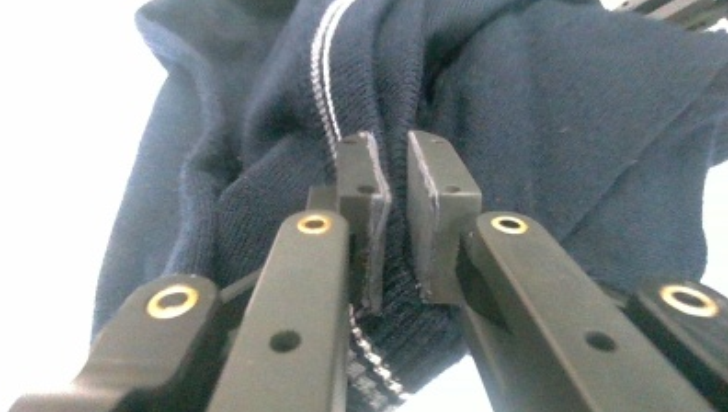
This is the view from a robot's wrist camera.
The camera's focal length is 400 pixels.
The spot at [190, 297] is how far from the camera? That's 65 mm.
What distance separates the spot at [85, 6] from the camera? 274 mm from the camera.
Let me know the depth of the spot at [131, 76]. Looks like 240 mm.
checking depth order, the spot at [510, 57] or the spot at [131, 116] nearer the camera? Pretty sure it's the spot at [510, 57].
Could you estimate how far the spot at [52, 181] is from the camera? I'd say 200 mm.
